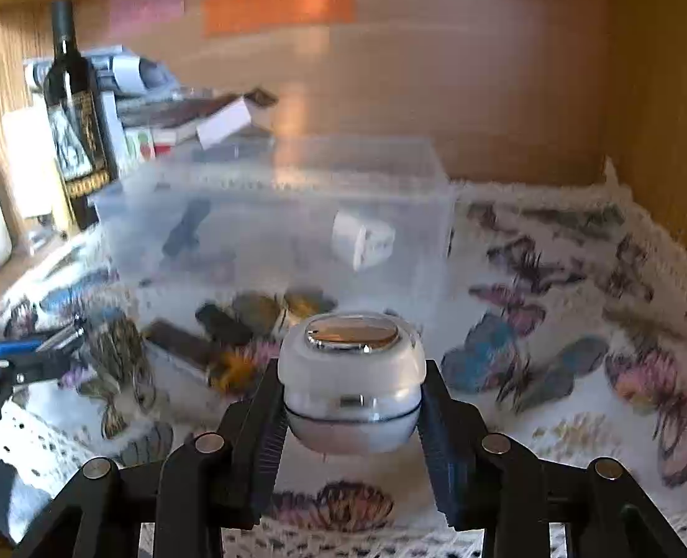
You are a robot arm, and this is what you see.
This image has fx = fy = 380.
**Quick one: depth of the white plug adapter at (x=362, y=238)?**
9.0 inches

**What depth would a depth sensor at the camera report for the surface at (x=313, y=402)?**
3.6 inches

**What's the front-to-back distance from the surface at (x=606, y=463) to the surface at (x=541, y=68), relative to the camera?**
11.8 inches

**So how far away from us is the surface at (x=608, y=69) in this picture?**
12.6 inches

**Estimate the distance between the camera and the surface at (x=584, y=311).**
8.7 inches

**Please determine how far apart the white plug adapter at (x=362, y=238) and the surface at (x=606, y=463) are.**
7.2 inches

